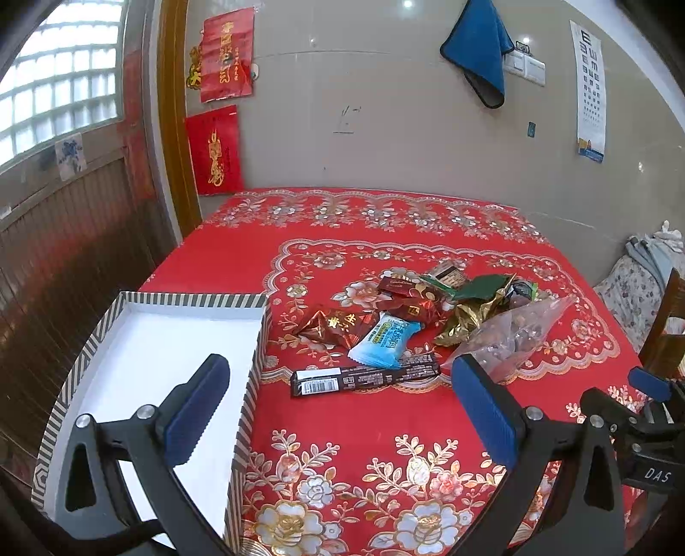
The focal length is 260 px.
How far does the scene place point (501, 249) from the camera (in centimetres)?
44.5

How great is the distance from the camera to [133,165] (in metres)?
0.458

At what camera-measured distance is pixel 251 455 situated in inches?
6.73

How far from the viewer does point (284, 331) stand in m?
0.282

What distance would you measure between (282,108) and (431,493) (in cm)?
77.5

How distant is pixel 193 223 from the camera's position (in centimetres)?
72.5

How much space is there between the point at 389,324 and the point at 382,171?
20.72 inches

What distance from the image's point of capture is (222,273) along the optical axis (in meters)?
0.366

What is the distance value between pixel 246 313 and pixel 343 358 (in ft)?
0.390

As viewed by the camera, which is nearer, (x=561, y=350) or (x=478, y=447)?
(x=478, y=447)

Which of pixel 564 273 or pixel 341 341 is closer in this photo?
pixel 341 341

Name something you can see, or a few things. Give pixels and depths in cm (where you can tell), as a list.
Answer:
- green packet [483,286]: 29.8 cm
- shallow box [180,301]: 27.2 cm
- crumpled gold foil wrapper [476,316]: 28.1 cm
- blue cloth [479,46]
- barcode [320,385]: 22.0 cm
- eye chart [591,90]

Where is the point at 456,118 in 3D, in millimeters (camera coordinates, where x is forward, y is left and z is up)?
(550, -310, 435)

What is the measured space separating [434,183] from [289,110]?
43.8cm

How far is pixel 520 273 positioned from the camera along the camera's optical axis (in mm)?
384

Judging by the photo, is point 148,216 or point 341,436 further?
point 148,216

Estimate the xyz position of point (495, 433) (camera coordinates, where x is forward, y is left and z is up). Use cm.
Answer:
(6.4, -5.0, -4.9)

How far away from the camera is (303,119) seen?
1.913 feet
